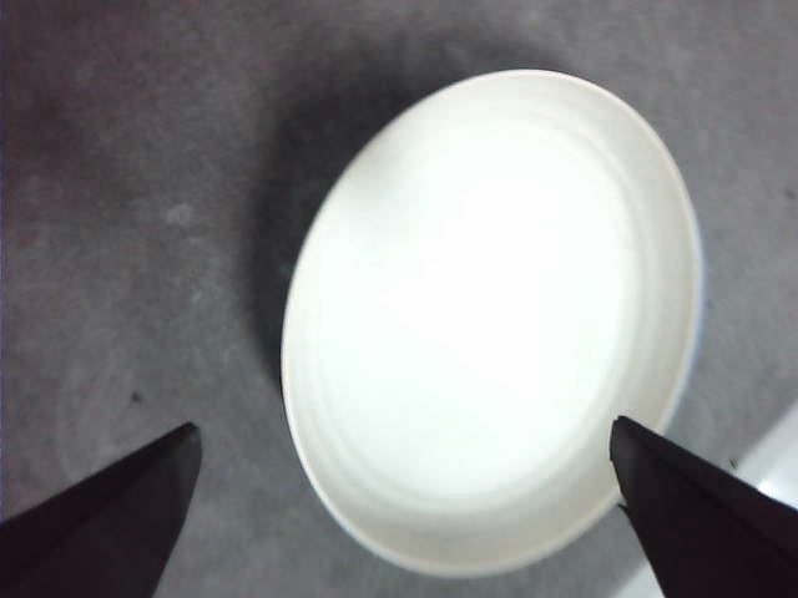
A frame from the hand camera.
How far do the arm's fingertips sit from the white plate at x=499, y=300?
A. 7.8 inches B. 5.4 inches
B
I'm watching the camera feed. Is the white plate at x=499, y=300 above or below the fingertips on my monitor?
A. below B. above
B
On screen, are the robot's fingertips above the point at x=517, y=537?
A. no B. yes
B
